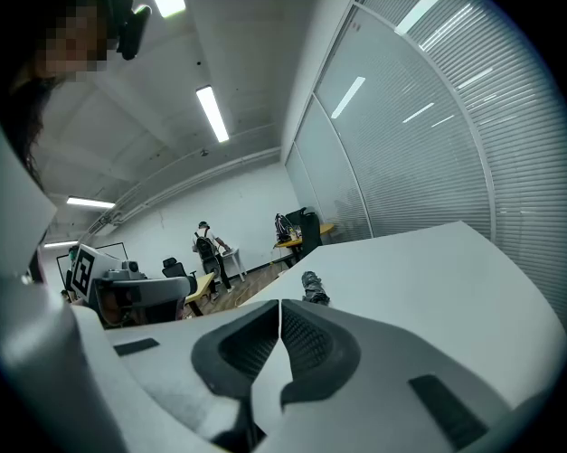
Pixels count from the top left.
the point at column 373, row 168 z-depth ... 1.01 m.
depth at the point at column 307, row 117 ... 1.59 m.
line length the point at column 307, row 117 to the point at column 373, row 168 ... 1.24 m.
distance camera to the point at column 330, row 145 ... 1.43 m.
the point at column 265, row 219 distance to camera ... 3.46 m.
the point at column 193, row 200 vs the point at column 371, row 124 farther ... The point at column 193, row 200.
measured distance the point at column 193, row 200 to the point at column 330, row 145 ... 3.46 m.
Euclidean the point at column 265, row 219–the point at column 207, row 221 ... 1.51 m.
